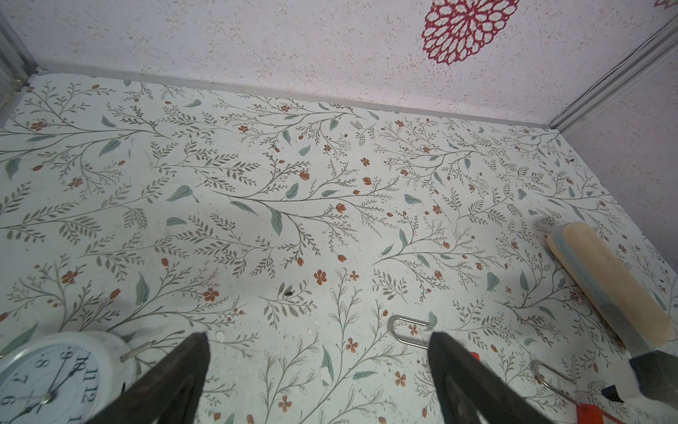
**which one is more distant the spot at pixel [54, 88] or the spot at pixel [463, 110]**
The spot at pixel [463, 110].

**Which is at a greater distance from the camera, the spot at pixel [348, 402] or the spot at pixel [442, 187]?**
The spot at pixel [442, 187] is farther.

**How far into the scene is the spot at pixel [274, 277], counting from the camera, in centimeters? A rough figure will do.**
I'd say 29 cm.

**the depth at the spot at pixel [138, 162], in centimeters? A rough figure will do.**
About 32 cm from the camera.

